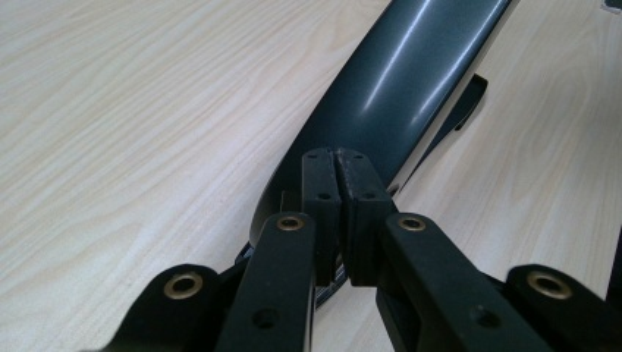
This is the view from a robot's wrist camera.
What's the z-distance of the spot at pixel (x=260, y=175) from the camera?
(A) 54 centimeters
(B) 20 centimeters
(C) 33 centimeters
B

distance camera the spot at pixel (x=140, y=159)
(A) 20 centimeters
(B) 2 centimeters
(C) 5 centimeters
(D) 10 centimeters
A

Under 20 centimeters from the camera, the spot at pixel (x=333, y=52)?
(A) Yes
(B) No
B

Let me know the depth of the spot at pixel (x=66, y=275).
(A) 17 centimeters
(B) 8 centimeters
A

